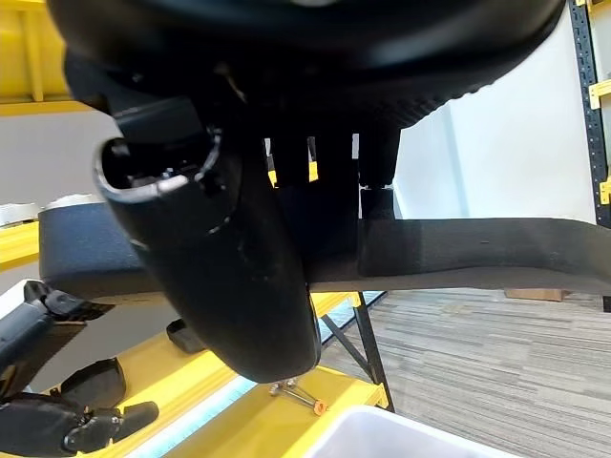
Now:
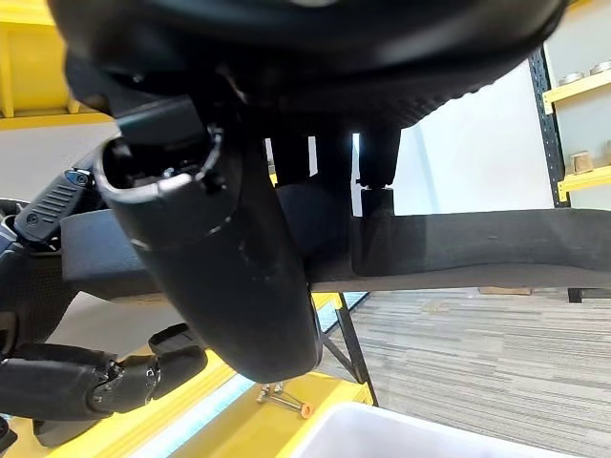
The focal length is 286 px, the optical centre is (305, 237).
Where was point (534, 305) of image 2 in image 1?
[564, 313]
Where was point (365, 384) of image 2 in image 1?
[380, 384]
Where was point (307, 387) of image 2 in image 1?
[321, 384]
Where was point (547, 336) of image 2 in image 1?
[578, 346]
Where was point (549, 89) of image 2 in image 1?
[596, 82]
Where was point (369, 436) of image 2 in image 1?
[386, 443]
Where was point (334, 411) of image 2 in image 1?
[350, 414]
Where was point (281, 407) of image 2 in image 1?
[293, 402]
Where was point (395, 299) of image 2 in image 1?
[415, 298]
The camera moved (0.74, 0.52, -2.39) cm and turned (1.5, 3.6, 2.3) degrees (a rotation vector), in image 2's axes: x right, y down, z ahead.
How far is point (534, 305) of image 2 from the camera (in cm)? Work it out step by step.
Match in image 1: (564, 313)
Lens distortion: small
With the camera's turn undone = (564, 313) rotated by (-1.5, -3.6, -2.3) degrees = (537, 307)
Parallax in x = 537 − 534 = 3 px, too small to triangulate
Estimated depth ≈ 127.7 cm
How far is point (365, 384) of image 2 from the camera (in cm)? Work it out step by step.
Match in image 1: (380, 384)
Lens distortion: small
With the camera's turn undone = (380, 384) rotated by (-1.5, -3.6, -2.3) degrees = (368, 389)
Parallax in y = 389 − 384 = 5 px, too small to triangulate
Estimated depth ≈ 97.2 cm
